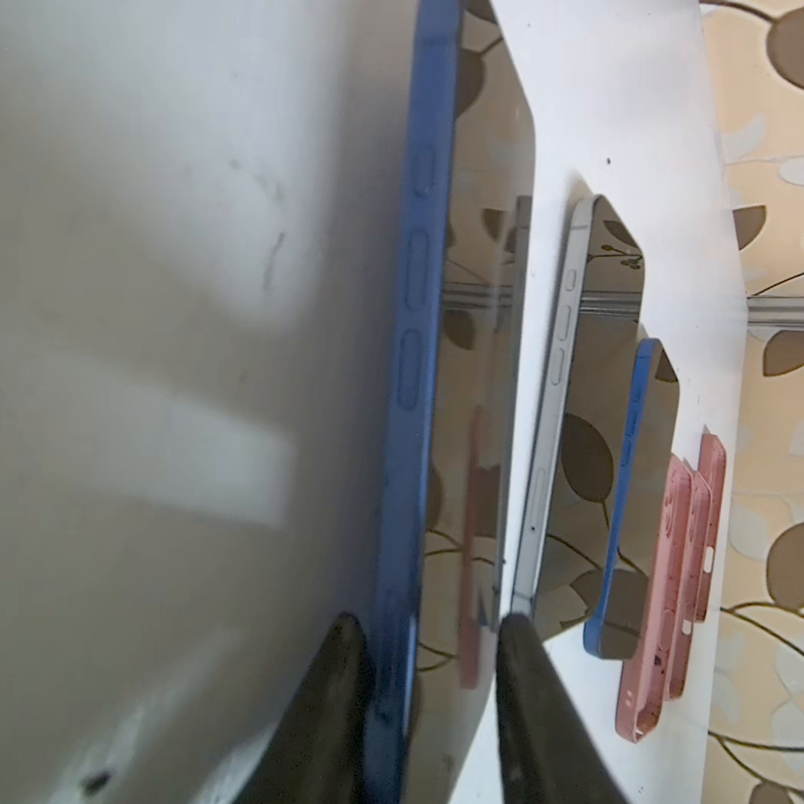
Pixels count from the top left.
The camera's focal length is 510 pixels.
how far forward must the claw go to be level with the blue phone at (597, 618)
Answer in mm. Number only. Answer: 90
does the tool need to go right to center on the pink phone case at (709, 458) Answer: yes
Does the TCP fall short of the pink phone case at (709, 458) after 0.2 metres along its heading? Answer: yes
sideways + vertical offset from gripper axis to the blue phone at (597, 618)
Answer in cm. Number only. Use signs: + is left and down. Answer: [-7.4, 11.1]
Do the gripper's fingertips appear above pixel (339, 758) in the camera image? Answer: yes
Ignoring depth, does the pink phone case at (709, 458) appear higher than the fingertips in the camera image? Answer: yes
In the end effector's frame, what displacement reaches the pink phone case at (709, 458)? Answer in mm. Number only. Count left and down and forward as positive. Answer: [-251, 198, 306]
